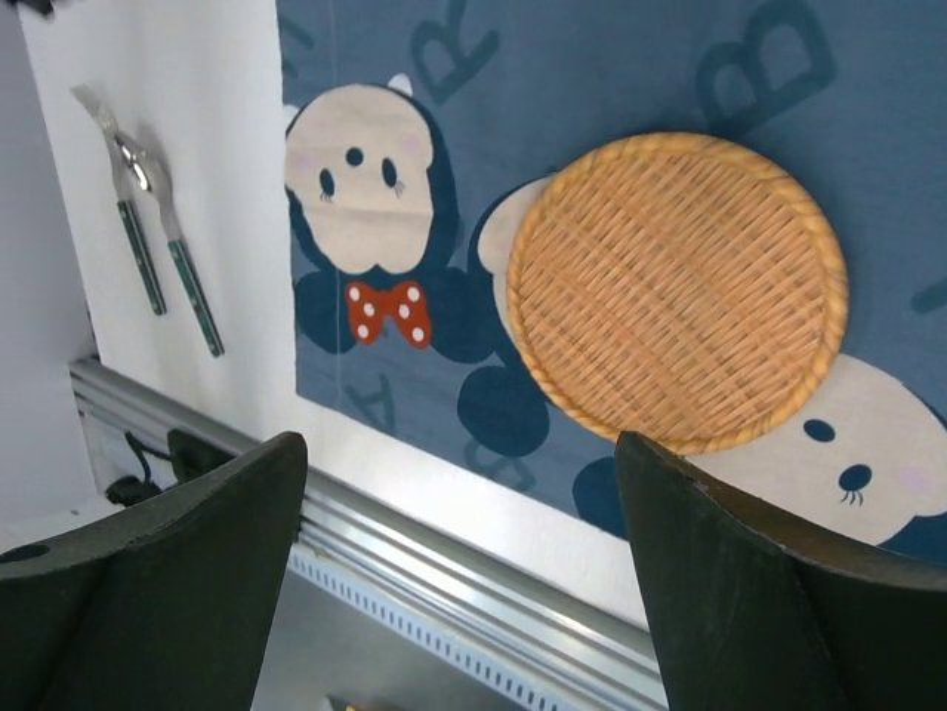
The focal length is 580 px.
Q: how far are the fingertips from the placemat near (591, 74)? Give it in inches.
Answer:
The gap is 9.5 inches.
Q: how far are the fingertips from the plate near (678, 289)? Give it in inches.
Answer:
The gap is 8.4 inches.
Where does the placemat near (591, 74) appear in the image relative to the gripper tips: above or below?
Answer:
In the image, the placemat near (591, 74) is above the gripper tips.
